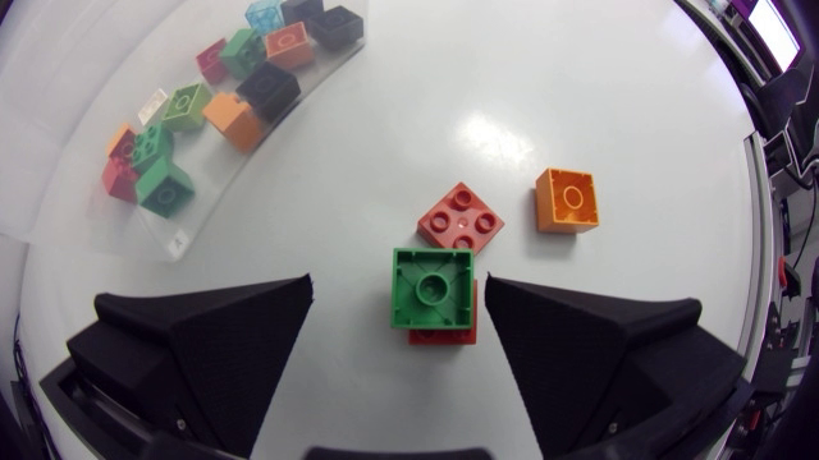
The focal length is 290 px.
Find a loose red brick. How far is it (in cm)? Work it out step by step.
Pixel: (460, 219)
Edge pixels: (437, 204), (481, 248)
Size in pixels = √((481 − 437)² + (248 − 204)²) = 62 px
True size ≈ 3.1 cm
Depth = focal length × true size / size in pixels = 290 × 3.1 / 62 = 14.5 cm
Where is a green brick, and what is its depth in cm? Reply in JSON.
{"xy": [433, 284], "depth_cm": 11.3}
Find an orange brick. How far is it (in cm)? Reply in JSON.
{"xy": [567, 202], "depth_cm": 13.9}
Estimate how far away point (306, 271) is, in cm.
15.2
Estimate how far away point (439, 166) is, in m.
0.169
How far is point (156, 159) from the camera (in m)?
0.101
